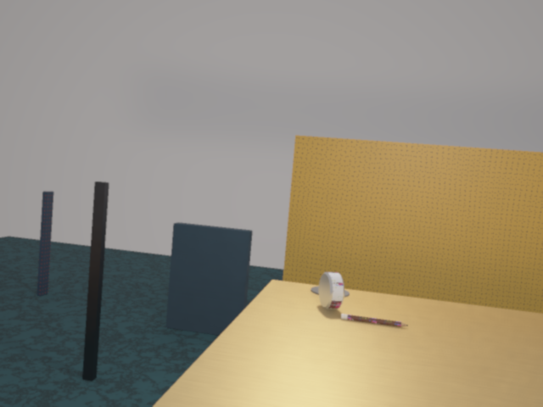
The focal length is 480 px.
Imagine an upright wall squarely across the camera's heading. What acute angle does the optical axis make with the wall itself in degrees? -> About 87 degrees
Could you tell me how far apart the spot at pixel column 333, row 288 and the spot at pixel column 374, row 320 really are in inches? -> About 4 inches
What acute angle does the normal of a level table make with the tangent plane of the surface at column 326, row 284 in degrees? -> About 1 degree
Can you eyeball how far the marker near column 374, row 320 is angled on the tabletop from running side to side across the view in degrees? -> About 11 degrees
